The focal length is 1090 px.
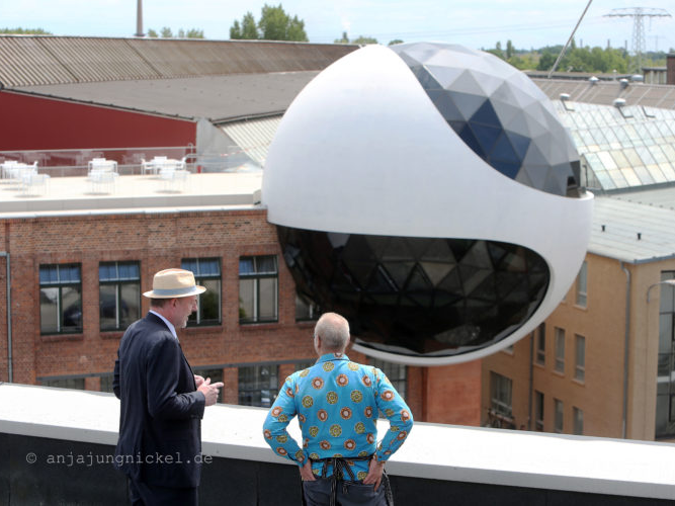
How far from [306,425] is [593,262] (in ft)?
89.9

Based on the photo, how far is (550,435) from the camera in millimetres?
6495

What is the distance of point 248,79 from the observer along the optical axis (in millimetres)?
53737

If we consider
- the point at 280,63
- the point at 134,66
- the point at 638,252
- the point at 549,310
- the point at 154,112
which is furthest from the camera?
the point at 280,63

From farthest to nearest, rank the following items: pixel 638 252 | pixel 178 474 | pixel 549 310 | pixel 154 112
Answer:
pixel 154 112 > pixel 638 252 > pixel 549 310 > pixel 178 474

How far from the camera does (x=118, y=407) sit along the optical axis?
6.85 m

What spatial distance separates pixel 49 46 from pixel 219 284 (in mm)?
24989

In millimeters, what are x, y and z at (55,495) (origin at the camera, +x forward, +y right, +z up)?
(6420, -1652, -1418)

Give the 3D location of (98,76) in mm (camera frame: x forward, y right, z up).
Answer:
(47362, -10313, 7626)

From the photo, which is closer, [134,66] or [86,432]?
[86,432]

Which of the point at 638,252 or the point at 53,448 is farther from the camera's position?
the point at 638,252

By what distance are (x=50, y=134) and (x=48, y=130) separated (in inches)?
6.4

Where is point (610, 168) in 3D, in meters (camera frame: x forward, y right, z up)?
(42.51, 10.64, 3.29)

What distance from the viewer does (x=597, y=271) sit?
32046 millimetres

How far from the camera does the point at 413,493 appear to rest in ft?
19.7

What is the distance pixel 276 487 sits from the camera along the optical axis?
622 centimetres

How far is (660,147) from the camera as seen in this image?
1804 inches

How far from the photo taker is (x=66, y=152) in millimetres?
28953

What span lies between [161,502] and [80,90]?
37.8m

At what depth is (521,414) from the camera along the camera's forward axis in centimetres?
3684

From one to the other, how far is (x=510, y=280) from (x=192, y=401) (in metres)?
18.7

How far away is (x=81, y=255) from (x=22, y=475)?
1993cm
